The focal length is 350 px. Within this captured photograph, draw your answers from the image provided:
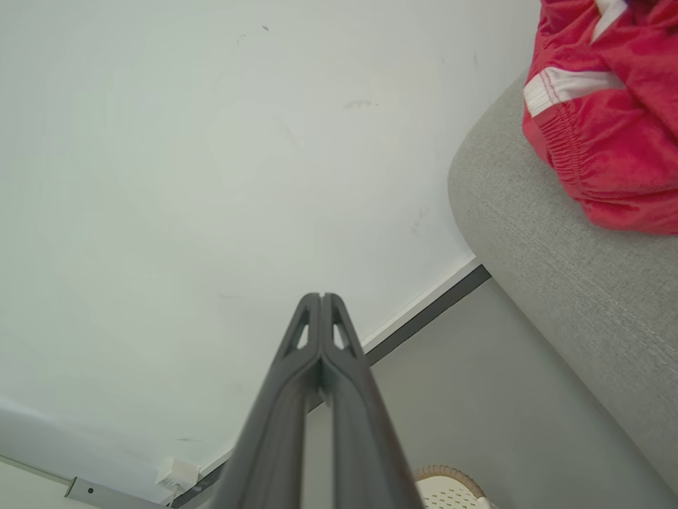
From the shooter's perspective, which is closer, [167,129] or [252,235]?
[167,129]

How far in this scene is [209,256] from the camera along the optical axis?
0.639 meters

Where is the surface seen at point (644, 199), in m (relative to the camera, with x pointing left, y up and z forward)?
(-0.162, 0.029, 0.185)

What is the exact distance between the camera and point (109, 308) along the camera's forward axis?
673 millimetres

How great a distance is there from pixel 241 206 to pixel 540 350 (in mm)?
553

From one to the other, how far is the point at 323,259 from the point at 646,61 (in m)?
0.536

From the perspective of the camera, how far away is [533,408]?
50.3cm

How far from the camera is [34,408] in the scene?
0.793 m

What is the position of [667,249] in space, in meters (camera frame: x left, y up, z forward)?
(-0.177, 0.003, 0.186)

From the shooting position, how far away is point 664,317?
0.178 meters

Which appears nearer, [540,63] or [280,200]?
[540,63]

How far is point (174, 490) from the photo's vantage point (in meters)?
0.923

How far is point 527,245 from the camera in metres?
0.291

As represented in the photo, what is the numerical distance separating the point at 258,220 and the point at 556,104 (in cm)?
49.4

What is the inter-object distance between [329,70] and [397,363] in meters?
0.586

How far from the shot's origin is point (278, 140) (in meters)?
0.556

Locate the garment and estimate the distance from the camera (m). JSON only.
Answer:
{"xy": [645, 121], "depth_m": 0.180}

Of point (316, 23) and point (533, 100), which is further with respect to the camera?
point (316, 23)
